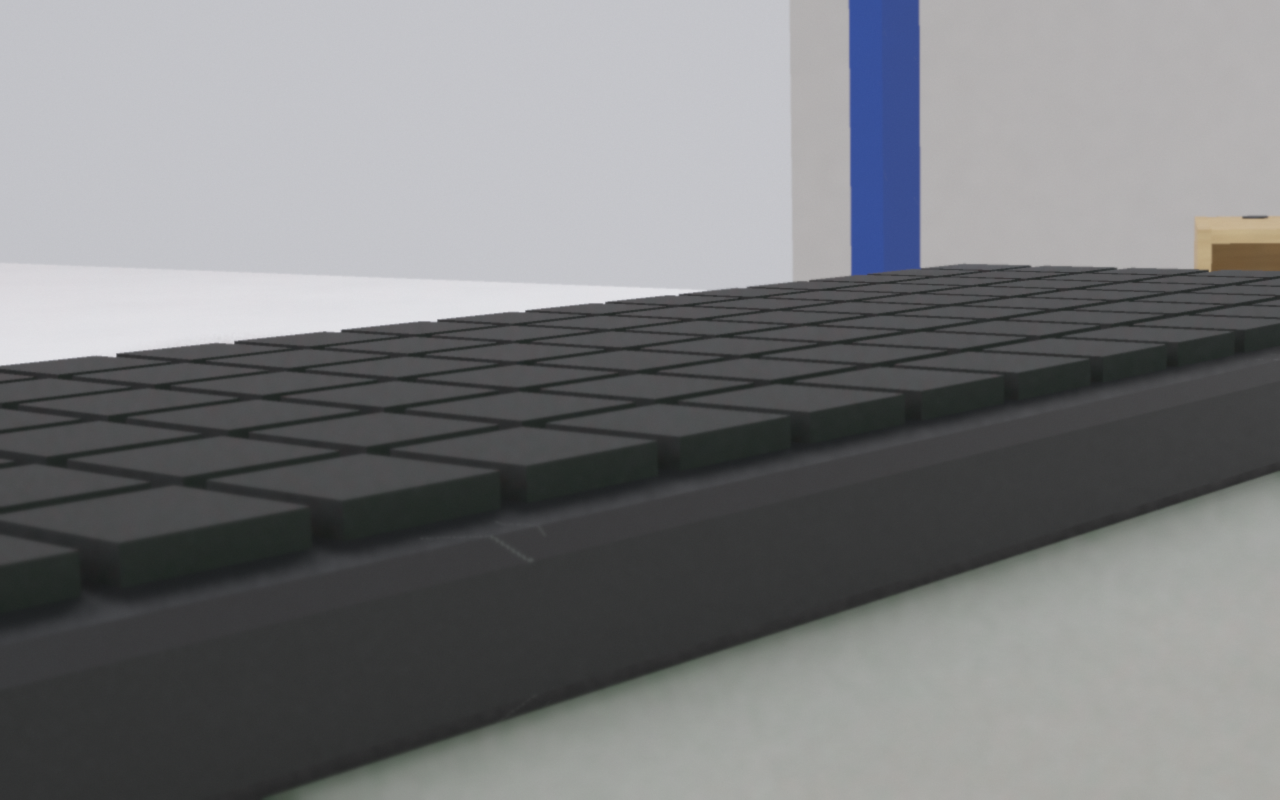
Operator: Does point (x=1177, y=179) fall at a range of less than 600 cm from the camera? (yes/no)
Robot: Yes
Operator: I'm trying to figure out if point (x=969, y=1) or point (x=1230, y=412) is closer to the camera. Which?
Robot: Point (x=1230, y=412)
Operator: Looking at this photo, would you say point (x=345, y=358) is nearer to the camera than point (x=843, y=599)? (yes/no)
Robot: No
Operator: Checking: how far is point (x=326, y=365) from my camera right now? Round it.
Robot: Around 24 cm
Operator: Point (x=353, y=487) — depth? Round it.
Robot: Around 15 cm
Operator: Distance between point (x=1177, y=179) and point (x=345, y=358) please
Round it.
Robot: Around 377 cm
Operator: What is the Euclidean distance between point (x=1230, y=412) and point (x=353, y=487)? Round it.
Robot: Around 12 cm
